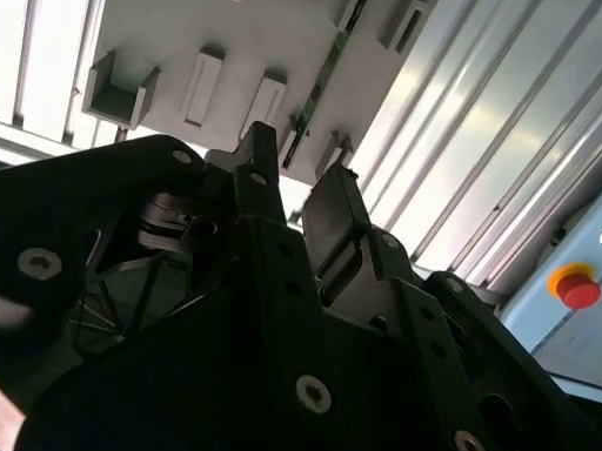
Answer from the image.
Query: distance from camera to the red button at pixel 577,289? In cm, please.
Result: 36.9 cm
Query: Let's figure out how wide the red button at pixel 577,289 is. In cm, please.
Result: 3.1 cm
